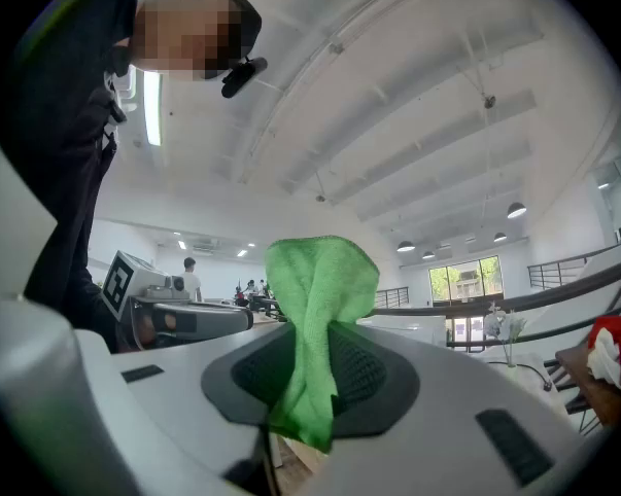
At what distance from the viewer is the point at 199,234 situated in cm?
252.6

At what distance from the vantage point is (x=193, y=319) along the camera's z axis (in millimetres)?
117

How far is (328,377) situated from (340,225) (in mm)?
4408

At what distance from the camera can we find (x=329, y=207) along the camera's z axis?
426.2 cm

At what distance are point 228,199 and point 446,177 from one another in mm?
5119

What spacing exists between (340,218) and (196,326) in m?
4.495

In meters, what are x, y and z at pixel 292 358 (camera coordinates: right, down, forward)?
(-0.012, 0.078, 0.095)

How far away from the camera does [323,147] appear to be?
2558 millimetres

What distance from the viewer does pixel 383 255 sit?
209.07 inches

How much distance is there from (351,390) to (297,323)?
5.5 cm

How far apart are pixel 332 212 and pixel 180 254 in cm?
454.3

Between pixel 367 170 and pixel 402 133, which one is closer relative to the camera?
pixel 402 133

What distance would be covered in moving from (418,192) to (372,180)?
59.02 inches

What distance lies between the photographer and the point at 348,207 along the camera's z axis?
453.8cm

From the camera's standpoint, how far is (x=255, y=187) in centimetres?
325.9

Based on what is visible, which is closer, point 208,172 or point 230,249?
point 208,172

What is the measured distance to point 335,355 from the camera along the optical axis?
89 millimetres

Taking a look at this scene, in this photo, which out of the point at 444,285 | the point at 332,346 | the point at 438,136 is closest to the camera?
the point at 332,346

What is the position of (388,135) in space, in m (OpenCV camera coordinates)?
(1.445, -2.088, 2.328)

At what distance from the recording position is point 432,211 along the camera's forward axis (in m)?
4.116

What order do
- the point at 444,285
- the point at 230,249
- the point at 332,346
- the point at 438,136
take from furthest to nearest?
the point at 444,285 → the point at 230,249 → the point at 438,136 → the point at 332,346

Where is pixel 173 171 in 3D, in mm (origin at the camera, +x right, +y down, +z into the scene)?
(-2835, -1585, 2411)

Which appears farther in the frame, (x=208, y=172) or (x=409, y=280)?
(x=409, y=280)
